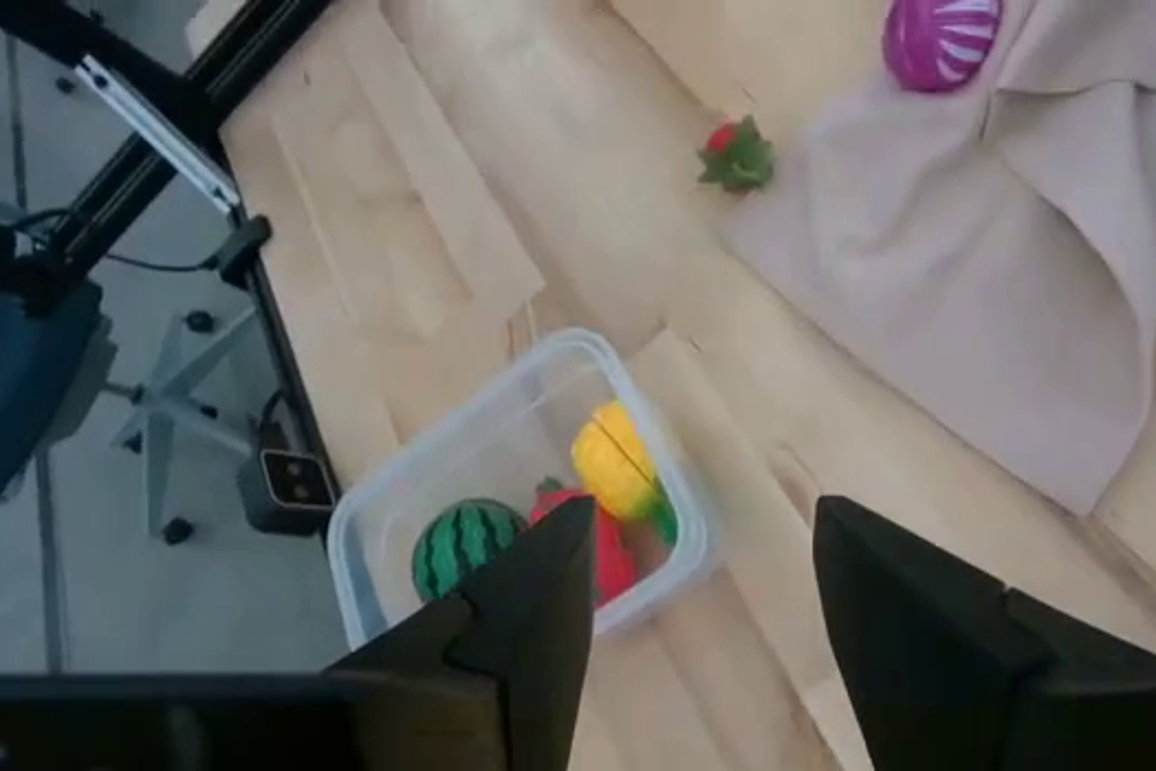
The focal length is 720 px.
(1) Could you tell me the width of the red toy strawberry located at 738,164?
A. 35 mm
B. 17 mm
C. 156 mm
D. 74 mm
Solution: A
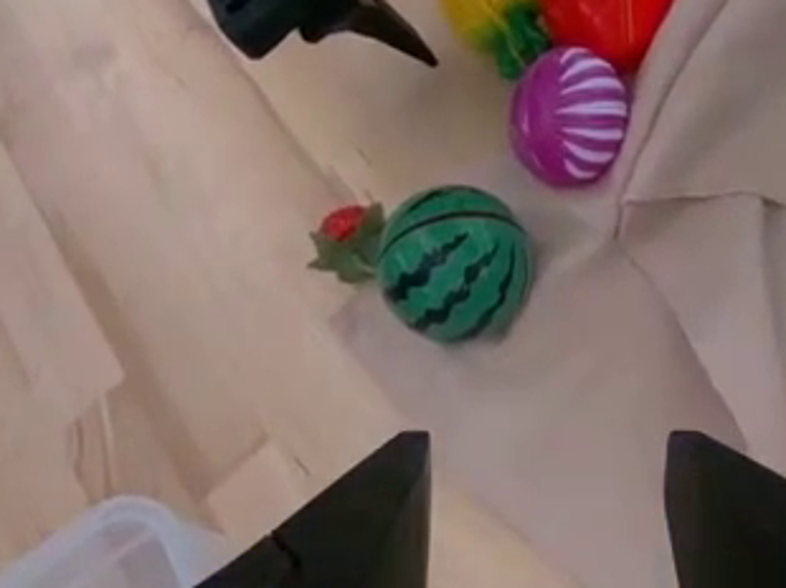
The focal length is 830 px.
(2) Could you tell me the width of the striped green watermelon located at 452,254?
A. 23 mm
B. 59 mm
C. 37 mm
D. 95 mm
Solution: B
